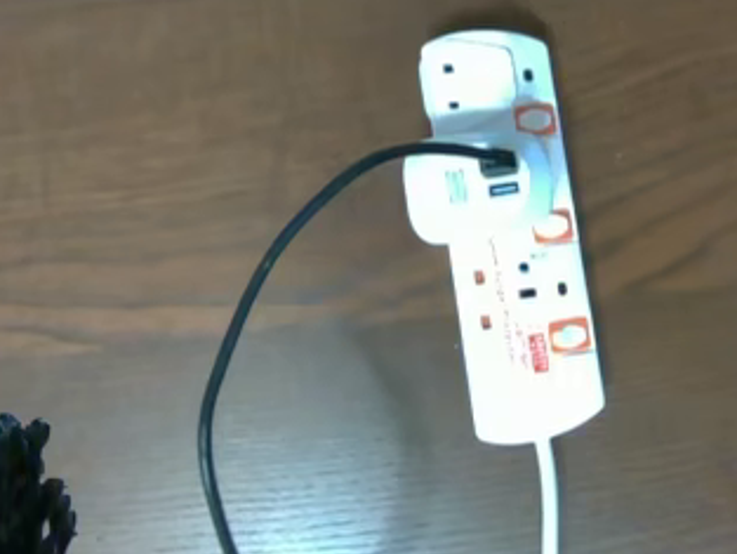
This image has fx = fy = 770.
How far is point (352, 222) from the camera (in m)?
0.419
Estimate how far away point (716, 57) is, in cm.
40.6
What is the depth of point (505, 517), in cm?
39.4
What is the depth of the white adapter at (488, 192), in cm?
38.2
